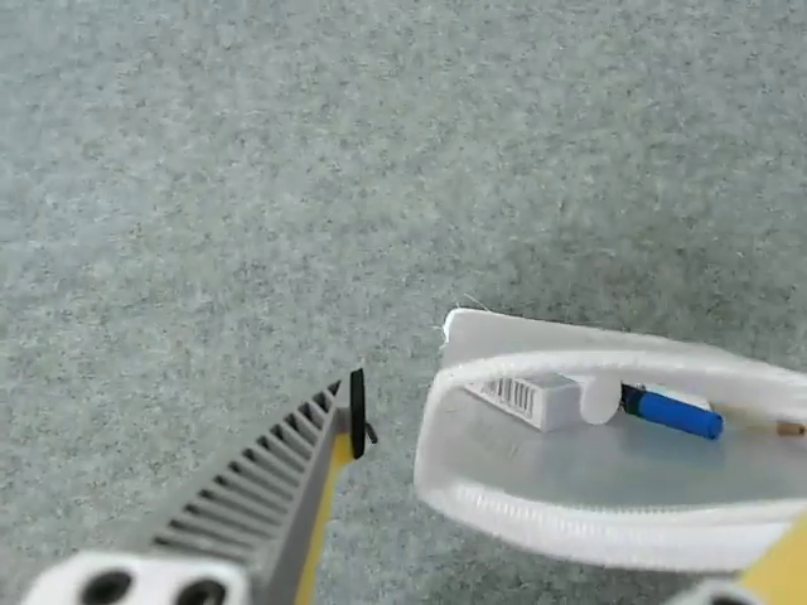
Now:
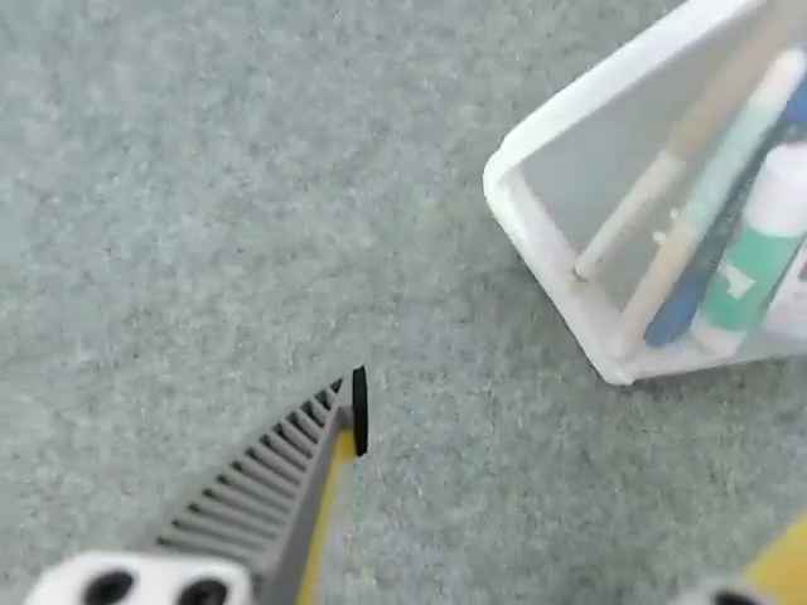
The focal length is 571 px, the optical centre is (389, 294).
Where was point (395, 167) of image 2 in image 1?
[457, 158]
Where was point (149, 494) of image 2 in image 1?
[249, 411]
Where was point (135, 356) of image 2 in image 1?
[242, 300]
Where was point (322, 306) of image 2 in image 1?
[393, 267]
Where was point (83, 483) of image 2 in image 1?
[197, 399]
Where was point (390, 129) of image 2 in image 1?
[453, 128]
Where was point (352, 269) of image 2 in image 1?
[419, 238]
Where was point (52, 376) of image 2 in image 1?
[176, 314]
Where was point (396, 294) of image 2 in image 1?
[455, 259]
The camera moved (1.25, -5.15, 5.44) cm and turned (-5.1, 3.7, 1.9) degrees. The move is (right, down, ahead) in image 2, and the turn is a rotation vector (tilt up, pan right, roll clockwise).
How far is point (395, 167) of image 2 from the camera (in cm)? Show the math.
In image 1: (457, 158)
Lens distortion: small
Without the rotation = (457, 158) rotated by (5.1, -3.7, -1.9) degrees = (416, 102)
Disparity in y = 102 - 167 = -65 px
Pixels from centre = 102 - 294 = -192 px
Depth = (focal length * move down - pixels from centre * move ahead) / disparity = (571 * (-5.15) - (-192) * 5.44) / (-65) = (-2940.65 - (-1044.48)) / (-65) = -1896.17 / (-65) = 29.2 cm
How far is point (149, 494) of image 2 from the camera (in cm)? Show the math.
In image 1: (249, 411)
Lens distortion: small
Without the rotation = (249, 411) rotated by (5.1, -3.7, -1.9) degrees = (215, 366)
Disparity in y = 366 - 494 = -128 px
Pixels from centre = 366 - 294 = 72 px
Depth = (focal length * move down - pixels from centre * move ahead) / disparity = (571 * (-5.15) - 72 * 5.44) / (-128) = (-2940.65 - 391.68) / (-128) = -3332.33 / (-128) = 26.0 cm
